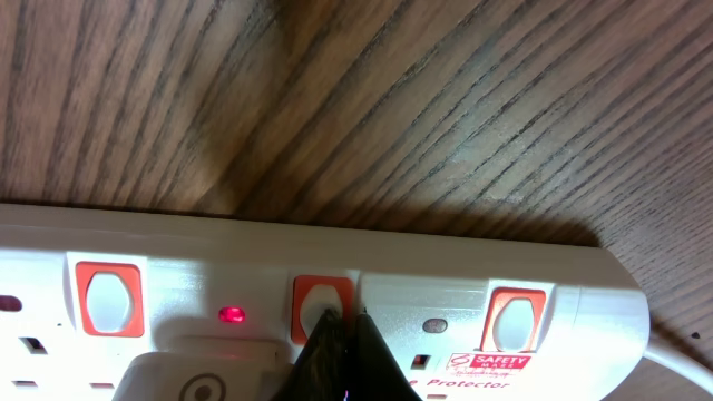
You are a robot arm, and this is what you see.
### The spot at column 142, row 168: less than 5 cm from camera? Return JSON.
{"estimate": false}

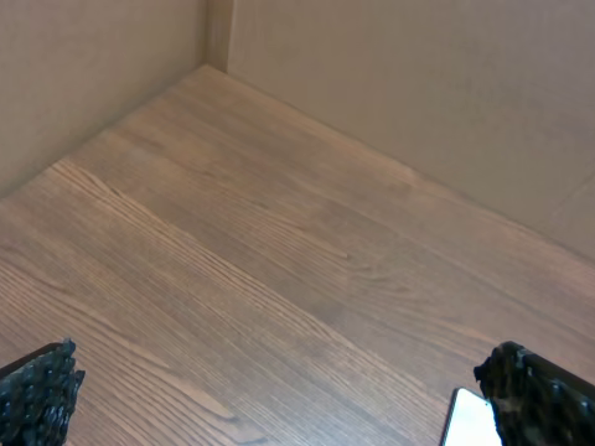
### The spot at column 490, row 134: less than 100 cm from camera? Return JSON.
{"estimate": true}

